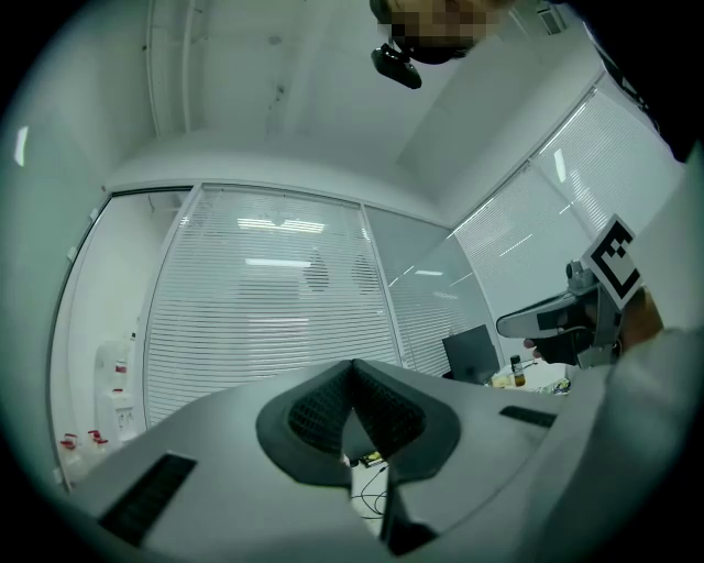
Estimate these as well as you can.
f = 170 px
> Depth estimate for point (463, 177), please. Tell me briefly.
The camera depth at point (463, 177) is 1.69 m.
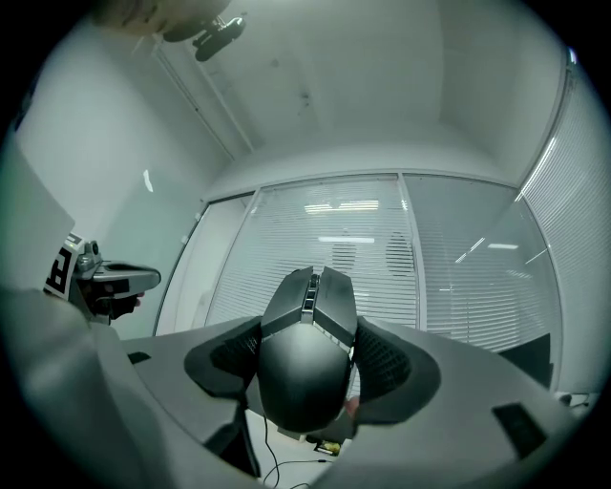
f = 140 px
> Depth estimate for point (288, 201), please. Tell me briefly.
The camera depth at point (288, 201) is 1.21 m.
